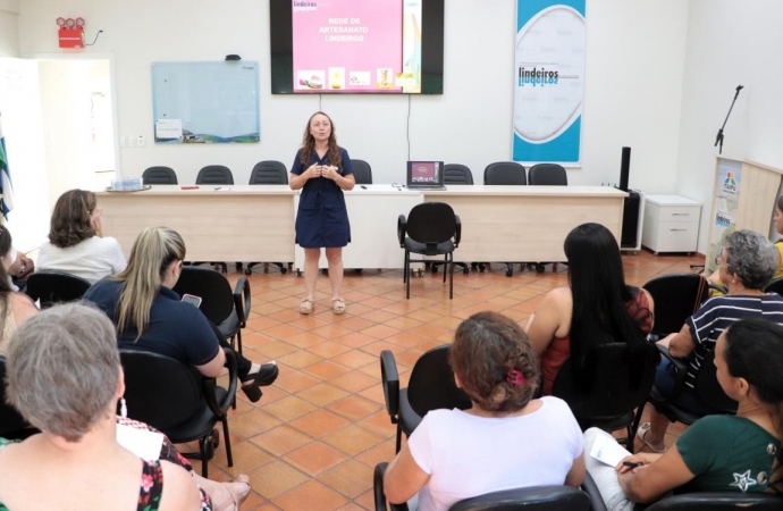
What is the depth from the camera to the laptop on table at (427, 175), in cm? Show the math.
Edge pixels: (406, 175), (443, 175)
Actual size parallel to the image plane ≈ 35.1 cm
Apparent size = 443 − 406 = 37 px
Focal length ≈ 690 px
Depth = focal length × actual size / apparent size = 690 × 35.1 / 37 = 654.6 cm
